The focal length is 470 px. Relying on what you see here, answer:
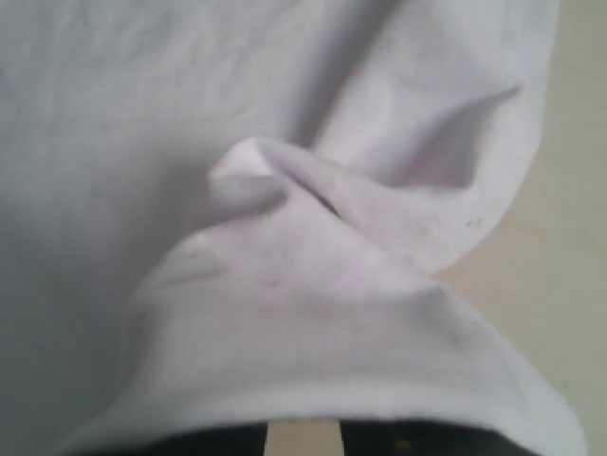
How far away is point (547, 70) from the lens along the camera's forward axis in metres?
0.174

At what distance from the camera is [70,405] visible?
18.9 cm

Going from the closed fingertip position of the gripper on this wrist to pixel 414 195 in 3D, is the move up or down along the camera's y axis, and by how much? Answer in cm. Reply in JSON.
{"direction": "up", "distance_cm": 3.6}

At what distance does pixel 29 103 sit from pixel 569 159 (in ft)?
0.765

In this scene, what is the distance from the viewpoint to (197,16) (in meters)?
0.217

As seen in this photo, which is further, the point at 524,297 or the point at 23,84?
the point at 23,84

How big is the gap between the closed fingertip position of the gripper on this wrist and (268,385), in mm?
41

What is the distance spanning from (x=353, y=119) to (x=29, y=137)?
15.1cm

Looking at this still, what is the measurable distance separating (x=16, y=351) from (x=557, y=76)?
244mm

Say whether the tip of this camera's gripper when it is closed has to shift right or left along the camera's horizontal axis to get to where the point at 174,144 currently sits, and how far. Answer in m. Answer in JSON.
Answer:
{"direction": "left", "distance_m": 0.055}

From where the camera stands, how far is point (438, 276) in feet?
0.554

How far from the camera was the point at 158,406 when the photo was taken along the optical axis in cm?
7.3

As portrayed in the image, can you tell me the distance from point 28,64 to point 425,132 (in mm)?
190

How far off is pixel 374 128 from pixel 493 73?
4.5 cm

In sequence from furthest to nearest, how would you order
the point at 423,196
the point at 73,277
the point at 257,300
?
the point at 73,277 > the point at 423,196 > the point at 257,300

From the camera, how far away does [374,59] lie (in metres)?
0.175

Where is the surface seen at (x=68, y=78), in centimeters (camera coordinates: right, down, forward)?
(-10.9, -6.1, 22.1)

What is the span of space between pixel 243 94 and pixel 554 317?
0.146 meters

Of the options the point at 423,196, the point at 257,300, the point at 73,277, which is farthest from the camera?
the point at 73,277

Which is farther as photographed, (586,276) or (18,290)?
(18,290)

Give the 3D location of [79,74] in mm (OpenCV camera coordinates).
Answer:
(-104, -63, 221)

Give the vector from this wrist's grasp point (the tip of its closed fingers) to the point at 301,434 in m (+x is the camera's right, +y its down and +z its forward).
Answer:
(0.000, 0.046, 0.042)

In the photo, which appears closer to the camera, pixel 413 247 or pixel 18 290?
pixel 413 247

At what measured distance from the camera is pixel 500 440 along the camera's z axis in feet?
0.211

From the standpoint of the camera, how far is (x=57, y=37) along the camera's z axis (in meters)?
0.229

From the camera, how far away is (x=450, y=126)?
17.0 cm

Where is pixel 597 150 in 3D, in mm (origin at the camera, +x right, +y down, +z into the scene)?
(107, -21, 171)
